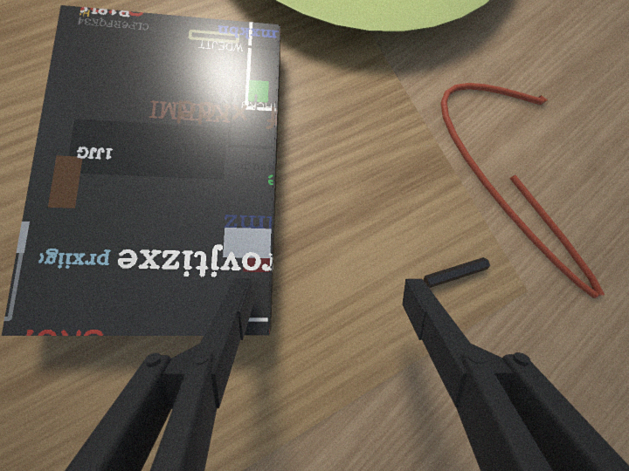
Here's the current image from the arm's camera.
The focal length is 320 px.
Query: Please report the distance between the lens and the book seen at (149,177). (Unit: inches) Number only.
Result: 6.8
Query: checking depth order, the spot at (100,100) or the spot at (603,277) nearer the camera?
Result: spot at (100,100)
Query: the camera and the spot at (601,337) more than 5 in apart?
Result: yes
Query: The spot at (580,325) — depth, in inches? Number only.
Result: 8.2
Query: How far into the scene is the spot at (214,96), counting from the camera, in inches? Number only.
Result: 7.3
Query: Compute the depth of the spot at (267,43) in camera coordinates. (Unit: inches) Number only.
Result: 7.7
